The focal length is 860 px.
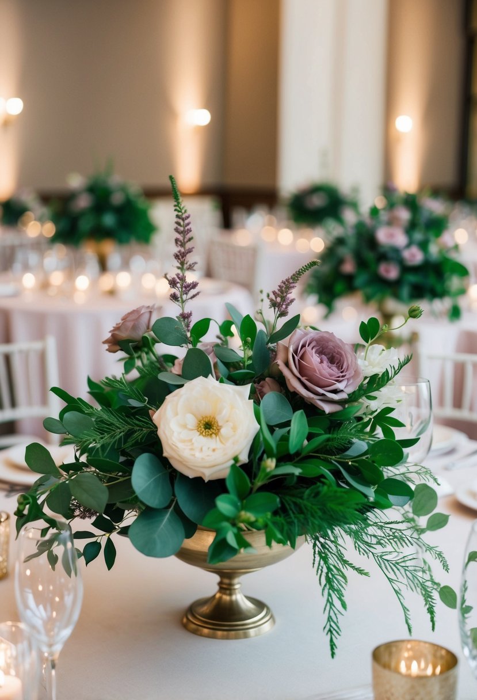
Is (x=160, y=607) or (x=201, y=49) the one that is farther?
(x=201, y=49)

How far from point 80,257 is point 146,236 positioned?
696mm

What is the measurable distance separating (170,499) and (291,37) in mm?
9399

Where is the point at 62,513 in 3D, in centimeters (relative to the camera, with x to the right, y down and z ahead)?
(-21, 20, 104)

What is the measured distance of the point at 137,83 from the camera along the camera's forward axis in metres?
9.66

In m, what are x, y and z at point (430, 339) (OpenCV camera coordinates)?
(0.79, -0.04, 3.53)

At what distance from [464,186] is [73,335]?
8482mm

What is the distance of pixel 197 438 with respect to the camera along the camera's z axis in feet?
3.10

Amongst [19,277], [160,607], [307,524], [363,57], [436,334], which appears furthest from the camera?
[363,57]

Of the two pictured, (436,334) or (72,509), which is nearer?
(72,509)

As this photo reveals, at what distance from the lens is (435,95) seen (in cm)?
1107

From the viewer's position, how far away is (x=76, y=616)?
2.97ft

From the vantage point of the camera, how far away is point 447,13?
10953 millimetres

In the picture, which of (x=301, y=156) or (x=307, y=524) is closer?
(x=307, y=524)

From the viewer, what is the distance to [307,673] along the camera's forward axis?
3.45 feet

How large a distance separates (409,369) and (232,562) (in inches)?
65.0

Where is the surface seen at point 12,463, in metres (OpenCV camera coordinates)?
(-0.46, 0.23, 1.76)

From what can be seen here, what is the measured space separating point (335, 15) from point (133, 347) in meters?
9.54

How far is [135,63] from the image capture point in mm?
9602

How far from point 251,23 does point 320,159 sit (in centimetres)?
176

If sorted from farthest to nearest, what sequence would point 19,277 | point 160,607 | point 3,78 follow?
point 3,78 > point 19,277 > point 160,607

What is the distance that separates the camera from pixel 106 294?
4.27 m

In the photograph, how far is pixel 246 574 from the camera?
1268 millimetres
